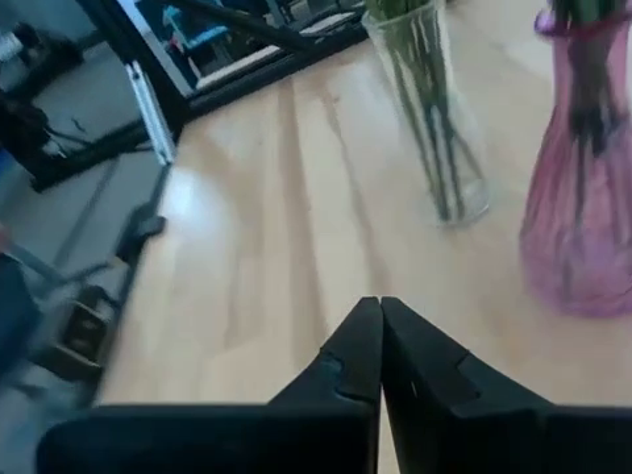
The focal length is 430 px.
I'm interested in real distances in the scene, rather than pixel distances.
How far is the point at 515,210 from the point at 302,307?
160 millimetres

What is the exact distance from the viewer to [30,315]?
3.781 feet

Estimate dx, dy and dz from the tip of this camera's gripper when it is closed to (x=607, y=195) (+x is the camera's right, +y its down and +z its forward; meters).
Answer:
(0.108, -0.037, 0.067)

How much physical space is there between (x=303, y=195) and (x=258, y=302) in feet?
0.390

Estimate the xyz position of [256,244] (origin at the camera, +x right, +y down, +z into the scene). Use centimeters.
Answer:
(-5.1, 0.6, 37.4)

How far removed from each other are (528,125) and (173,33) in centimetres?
245.1

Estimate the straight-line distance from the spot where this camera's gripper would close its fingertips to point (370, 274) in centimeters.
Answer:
18.6

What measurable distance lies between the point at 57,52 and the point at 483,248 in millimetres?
830

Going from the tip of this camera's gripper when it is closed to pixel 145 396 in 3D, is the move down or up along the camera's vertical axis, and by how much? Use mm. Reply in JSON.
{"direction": "down", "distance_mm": 93}

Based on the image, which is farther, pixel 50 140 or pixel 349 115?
pixel 50 140

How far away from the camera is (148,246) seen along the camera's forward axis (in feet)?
1.482

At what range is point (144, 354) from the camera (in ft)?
1.098

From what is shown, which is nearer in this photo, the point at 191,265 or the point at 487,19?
the point at 191,265

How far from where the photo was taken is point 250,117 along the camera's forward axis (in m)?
0.584

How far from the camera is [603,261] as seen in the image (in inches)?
7.58

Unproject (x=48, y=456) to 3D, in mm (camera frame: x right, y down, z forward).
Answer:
(-22, 18, 37)

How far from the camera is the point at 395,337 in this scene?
82 mm

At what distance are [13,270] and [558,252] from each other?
1476mm

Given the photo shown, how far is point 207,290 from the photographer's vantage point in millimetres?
358

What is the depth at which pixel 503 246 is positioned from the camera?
0.261m

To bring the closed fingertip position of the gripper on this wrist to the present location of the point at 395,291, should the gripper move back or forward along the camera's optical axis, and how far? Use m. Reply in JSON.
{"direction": "forward", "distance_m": 0.165}

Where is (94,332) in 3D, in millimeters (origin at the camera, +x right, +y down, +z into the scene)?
(-173, 75, 342)

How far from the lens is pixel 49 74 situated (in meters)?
0.764

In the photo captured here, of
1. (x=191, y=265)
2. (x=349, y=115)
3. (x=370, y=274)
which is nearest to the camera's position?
(x=370, y=274)

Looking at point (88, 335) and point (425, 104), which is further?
point (88, 335)

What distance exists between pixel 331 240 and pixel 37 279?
1243 mm

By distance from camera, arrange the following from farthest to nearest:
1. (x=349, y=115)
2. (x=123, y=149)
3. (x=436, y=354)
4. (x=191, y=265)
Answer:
(x=123, y=149) > (x=349, y=115) > (x=191, y=265) > (x=436, y=354)
